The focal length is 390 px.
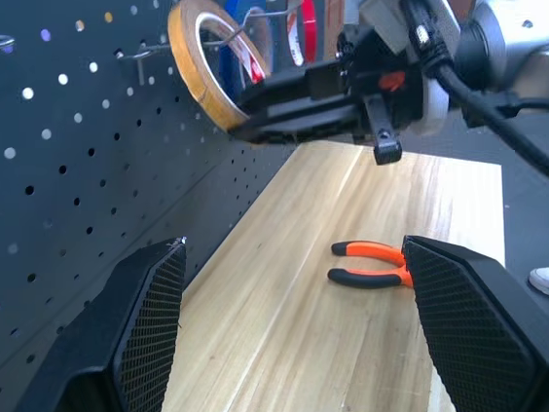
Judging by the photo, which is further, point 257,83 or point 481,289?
point 257,83

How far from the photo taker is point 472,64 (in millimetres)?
223

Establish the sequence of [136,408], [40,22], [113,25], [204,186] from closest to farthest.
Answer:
[136,408] → [40,22] → [113,25] → [204,186]

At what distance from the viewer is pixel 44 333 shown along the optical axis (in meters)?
0.232

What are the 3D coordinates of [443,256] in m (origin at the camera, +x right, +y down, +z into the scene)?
(0.038, 0.011, 0.086)

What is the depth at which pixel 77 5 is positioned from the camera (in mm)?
203

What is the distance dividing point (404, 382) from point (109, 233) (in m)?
0.247

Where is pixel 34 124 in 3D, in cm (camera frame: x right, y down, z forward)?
(-12.4, -4.2, 19.4)

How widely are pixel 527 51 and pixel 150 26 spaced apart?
0.229 m

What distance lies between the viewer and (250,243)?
0.433 metres

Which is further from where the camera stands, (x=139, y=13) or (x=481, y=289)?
(x=139, y=13)

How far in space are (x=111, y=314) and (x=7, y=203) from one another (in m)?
0.165

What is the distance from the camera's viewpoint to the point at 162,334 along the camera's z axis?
0.079 metres

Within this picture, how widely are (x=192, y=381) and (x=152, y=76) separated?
0.235 metres

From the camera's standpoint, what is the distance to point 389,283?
366mm

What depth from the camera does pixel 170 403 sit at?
0.286 m

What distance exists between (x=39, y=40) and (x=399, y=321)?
0.331m

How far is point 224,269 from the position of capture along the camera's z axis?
40.1 centimetres

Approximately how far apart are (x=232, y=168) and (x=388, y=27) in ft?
0.895

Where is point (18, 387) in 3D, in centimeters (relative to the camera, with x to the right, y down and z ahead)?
(-15.5, 11.0, 22.3)

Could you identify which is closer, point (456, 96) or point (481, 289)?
point (481, 289)

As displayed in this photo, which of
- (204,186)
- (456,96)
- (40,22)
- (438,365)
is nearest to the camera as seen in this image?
(438,365)

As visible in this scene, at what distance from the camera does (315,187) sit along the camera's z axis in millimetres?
521
